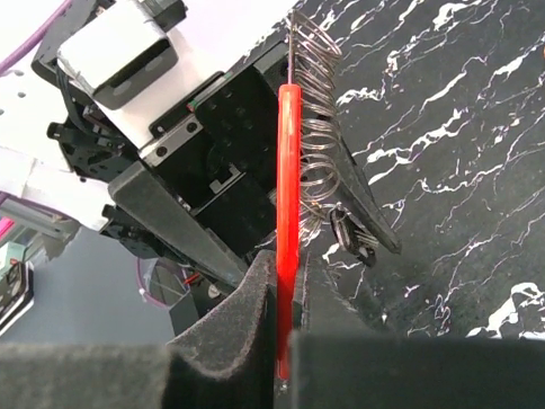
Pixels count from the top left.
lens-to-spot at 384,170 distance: 50.8 cm
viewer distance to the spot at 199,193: 28.0 cm
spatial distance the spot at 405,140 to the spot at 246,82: 30.1 cm
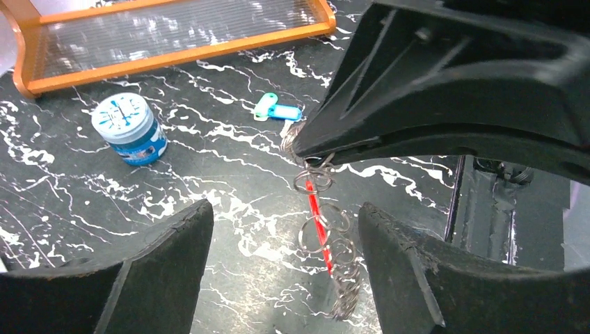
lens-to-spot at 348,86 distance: 14.2 cm
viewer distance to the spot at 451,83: 7.7 cm
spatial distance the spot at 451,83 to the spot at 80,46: 61.3 cm
